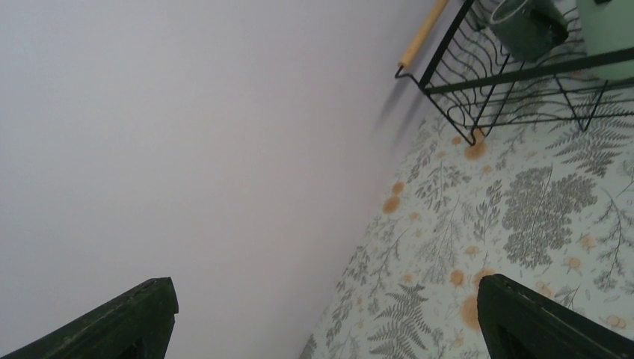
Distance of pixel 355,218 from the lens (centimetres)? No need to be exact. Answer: Seen from the camera, pixel 355,218 lies at a depth of 63 centimeters.
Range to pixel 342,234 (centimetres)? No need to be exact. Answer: From the viewpoint of this photo, pixel 342,234 is 62 centimeters away.
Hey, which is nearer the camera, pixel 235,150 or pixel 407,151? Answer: Comparing pixel 235,150 and pixel 407,151, the smaller distance from the camera belongs to pixel 235,150.
